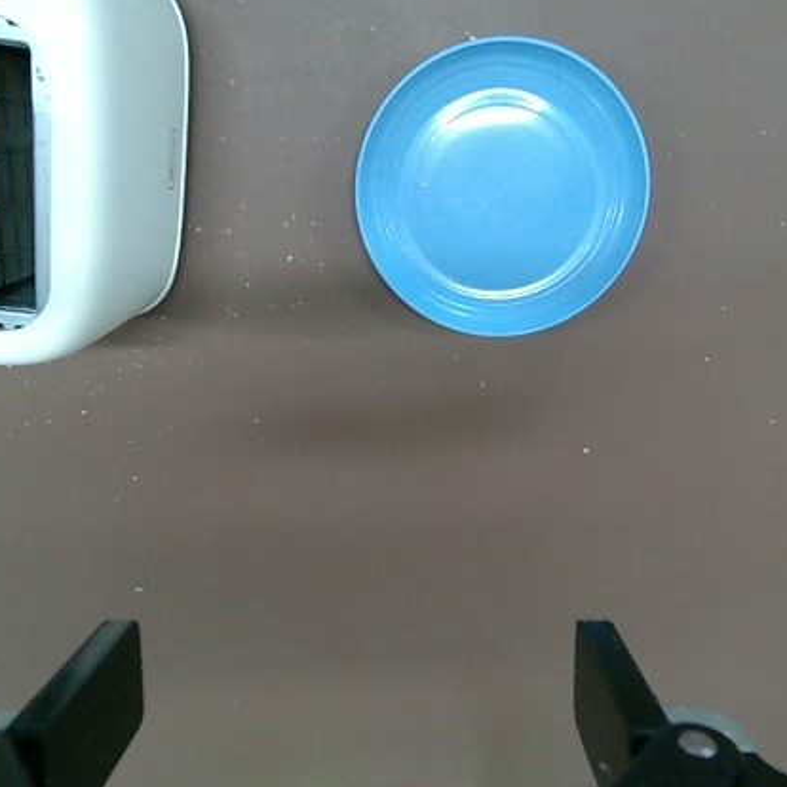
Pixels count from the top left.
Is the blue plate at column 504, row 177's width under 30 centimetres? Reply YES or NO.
YES
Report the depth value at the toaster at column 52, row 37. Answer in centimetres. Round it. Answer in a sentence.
The toaster at column 52, row 37 lies at roughly 34 centimetres from the camera.
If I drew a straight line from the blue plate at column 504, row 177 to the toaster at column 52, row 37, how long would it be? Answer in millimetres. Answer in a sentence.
The 3D distance between the blue plate at column 504, row 177 and the toaster at column 52, row 37 comes to 289 millimetres.
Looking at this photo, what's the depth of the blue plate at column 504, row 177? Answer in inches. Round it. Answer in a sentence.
In camera coordinates, the blue plate at column 504, row 177 has a depth of 20 inches.
